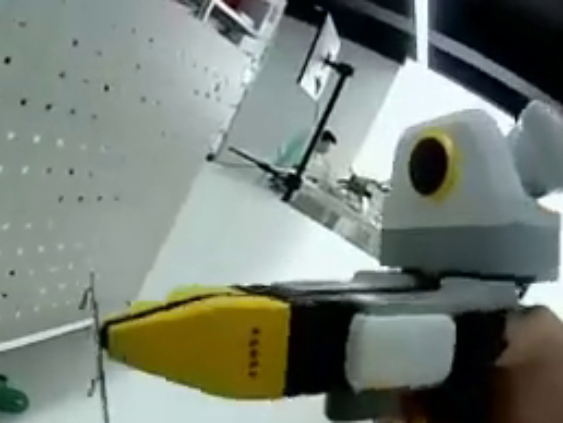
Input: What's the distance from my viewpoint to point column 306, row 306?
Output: Somewhere near 4.7 inches.
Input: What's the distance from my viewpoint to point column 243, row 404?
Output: Somewhere near 21.4 inches.
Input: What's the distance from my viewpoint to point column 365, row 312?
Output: Somewhere near 4.9 inches.
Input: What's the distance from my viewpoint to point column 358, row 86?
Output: Somewhere near 233.4 inches.
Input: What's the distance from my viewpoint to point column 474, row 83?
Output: Somewhere near 212.3 inches.
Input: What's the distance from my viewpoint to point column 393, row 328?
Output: Somewhere near 4.8 inches.
